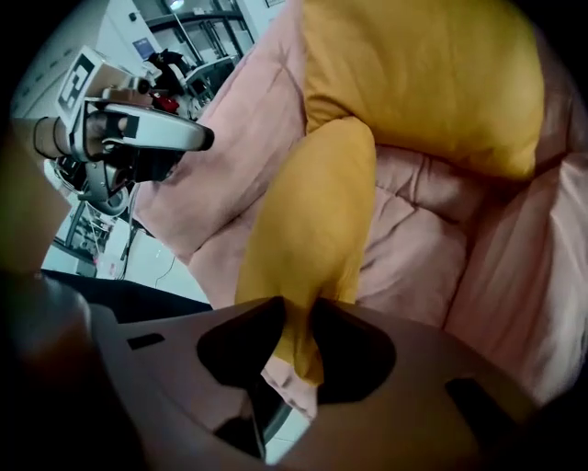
Say the depth of point [259, 129]. Use cm. Round it.
20 centimetres.
For this photo, is point [373, 316] or point [232, 131] closer to the camera?
Point [373, 316].
Between point [259, 129] and point [373, 316], how far is it in cm? Round it.
28 centimetres.
point [317, 240] vs point [213, 320], which is further away
Point [317, 240].
is point [270, 109] nearer to camera compared to point [199, 146]
No.
What is the Euclidean distance between point [232, 131] and point [270, 109] in cm? Round it.
8 centimetres.
